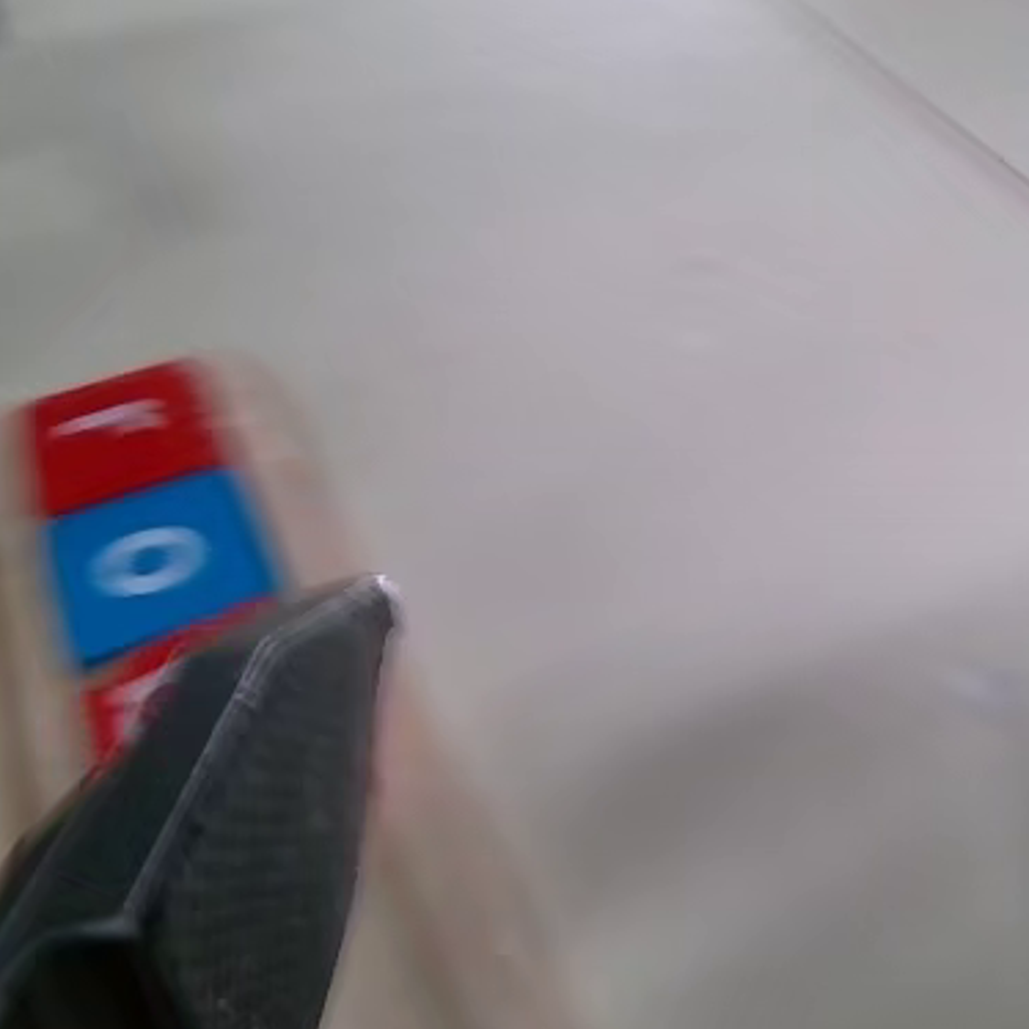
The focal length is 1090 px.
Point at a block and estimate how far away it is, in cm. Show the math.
Position in the image: (152, 559)
Opposite edges: (56, 599), (251, 523)
Apparent size = √((251 − 56)² + (599 − 523)²) = 209 px
Actual size ≈ 3.0 cm
Depth = focal length × actual size ÷ apparent size = 1090 × 3.0 ÷ 209 = 15.6 cm
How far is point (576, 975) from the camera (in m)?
0.137
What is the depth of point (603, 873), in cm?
14.6
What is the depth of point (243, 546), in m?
0.170
